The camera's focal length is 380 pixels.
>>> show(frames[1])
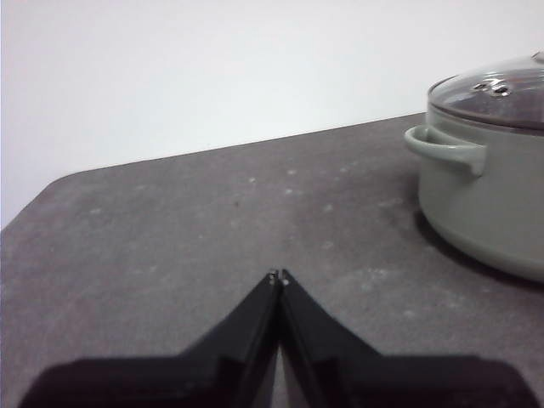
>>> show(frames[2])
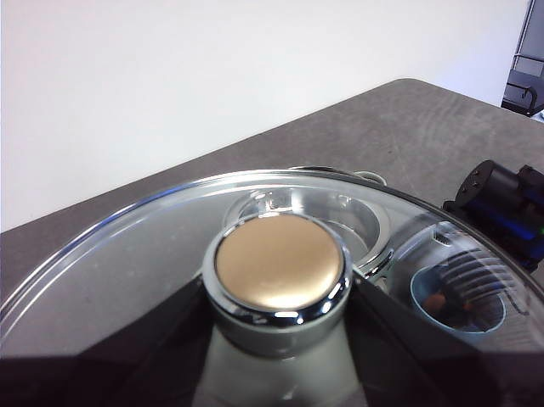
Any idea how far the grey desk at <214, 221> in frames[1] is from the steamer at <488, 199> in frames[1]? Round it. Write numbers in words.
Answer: twelve inches
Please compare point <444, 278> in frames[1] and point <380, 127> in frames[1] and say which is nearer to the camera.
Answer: point <444, 278> in frames[1]
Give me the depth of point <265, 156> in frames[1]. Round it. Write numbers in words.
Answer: twenty-seven inches
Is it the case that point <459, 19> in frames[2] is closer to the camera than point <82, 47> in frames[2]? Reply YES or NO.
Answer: NO
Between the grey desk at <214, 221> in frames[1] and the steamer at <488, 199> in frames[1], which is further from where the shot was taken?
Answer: the grey desk
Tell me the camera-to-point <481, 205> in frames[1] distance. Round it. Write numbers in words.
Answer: twelve inches
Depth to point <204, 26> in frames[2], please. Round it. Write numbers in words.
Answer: thirty-one inches
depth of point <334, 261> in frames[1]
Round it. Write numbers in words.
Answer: fifteen inches
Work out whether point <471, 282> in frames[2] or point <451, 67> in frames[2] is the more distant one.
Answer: point <451, 67> in frames[2]
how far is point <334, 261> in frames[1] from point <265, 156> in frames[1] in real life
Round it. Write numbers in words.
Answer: fourteen inches
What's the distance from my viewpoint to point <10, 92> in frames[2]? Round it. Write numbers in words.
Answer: twenty-six inches
